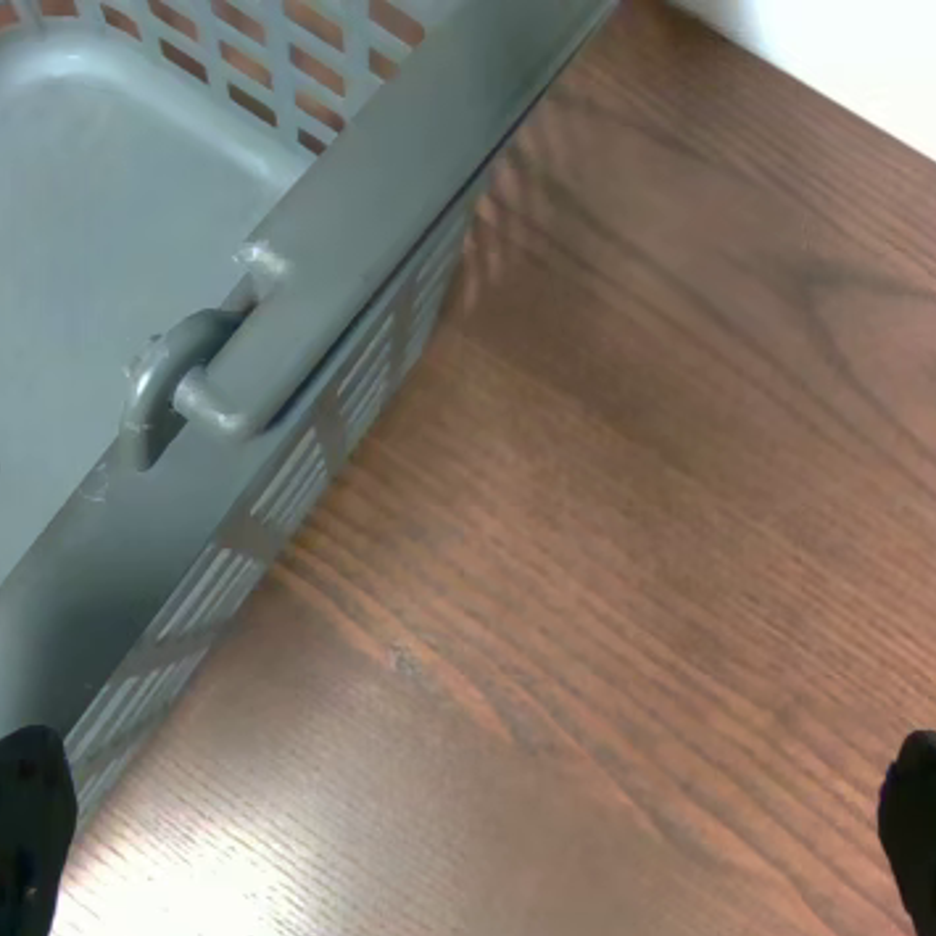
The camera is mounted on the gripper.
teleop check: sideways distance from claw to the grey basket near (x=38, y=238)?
left by 0.196 metres

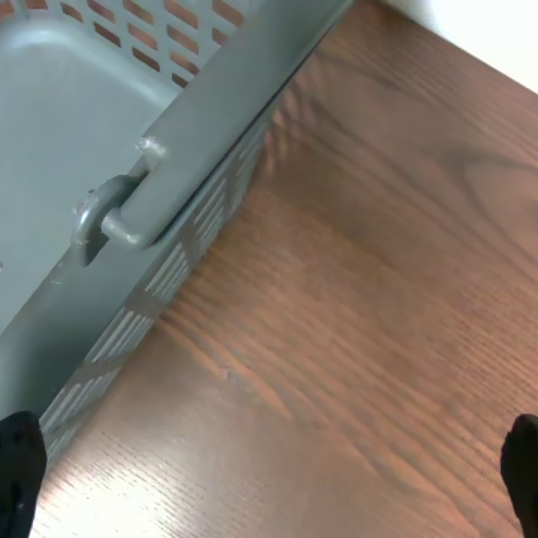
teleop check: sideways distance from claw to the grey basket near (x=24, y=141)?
left by 0.196 metres

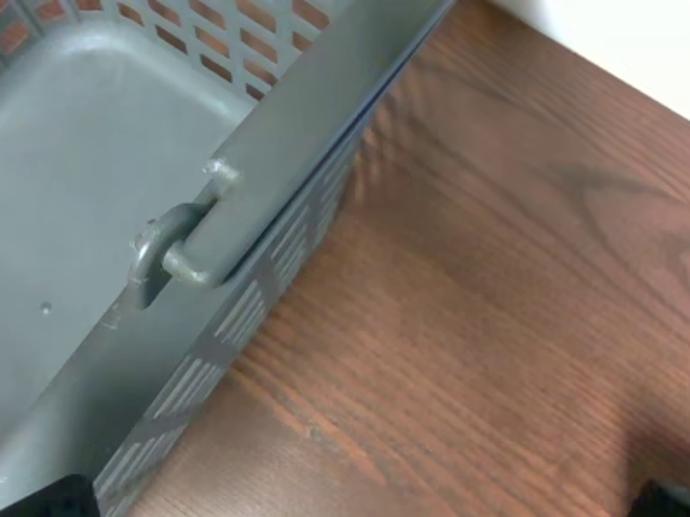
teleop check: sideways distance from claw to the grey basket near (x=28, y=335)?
left by 0.214 metres

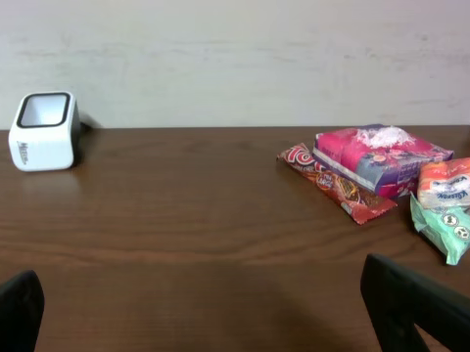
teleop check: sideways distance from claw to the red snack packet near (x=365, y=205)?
right by 0.203 metres

